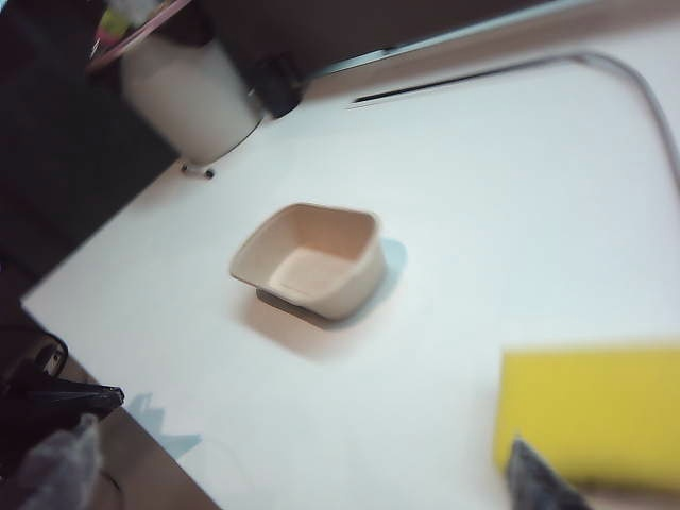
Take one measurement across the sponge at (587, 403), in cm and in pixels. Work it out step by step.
Physical size: about 6.7 cm
Edges: (587, 347), (587, 481)
Size in the image = 481 - 347 = 134 px
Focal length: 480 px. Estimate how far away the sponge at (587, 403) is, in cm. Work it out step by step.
Depth = focal length * physical size / size in the image = 480 * 6.7 / 134 = 24.0 cm
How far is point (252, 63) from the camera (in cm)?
104.2
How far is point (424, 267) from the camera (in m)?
0.43
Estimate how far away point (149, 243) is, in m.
0.86
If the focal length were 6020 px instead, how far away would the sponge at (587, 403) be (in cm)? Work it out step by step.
Depth = focal length * physical size / size in the image = 6020 * 6.7 / 134 = 301.0 cm
